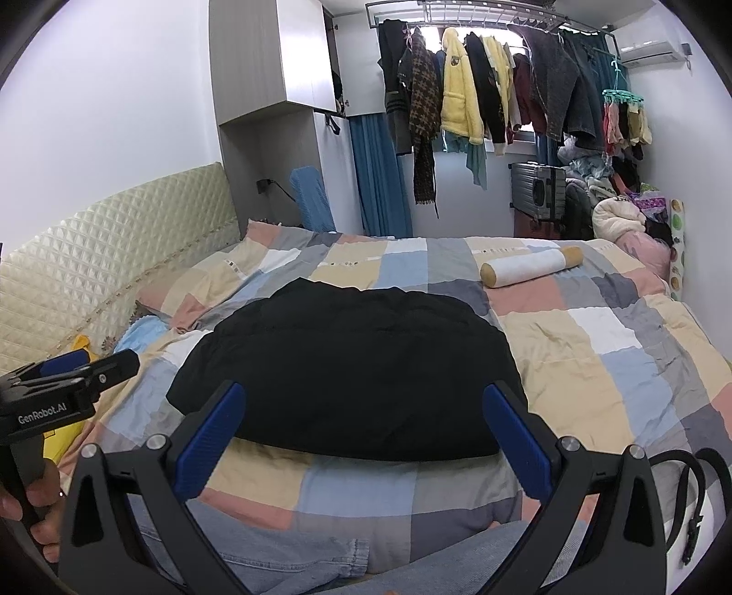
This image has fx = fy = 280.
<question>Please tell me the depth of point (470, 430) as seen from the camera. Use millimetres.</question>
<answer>Somewhere near 287 millimetres.</answer>
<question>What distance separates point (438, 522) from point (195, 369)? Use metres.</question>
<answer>That's roughly 0.429 metres.</answer>
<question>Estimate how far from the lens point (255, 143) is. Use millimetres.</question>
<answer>Somewhere near 1556 millimetres.</answer>
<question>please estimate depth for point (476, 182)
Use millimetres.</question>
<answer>About 1721 millimetres.</answer>
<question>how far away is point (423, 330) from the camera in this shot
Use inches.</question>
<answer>15.4 inches.</answer>
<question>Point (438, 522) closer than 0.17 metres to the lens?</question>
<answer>no</answer>
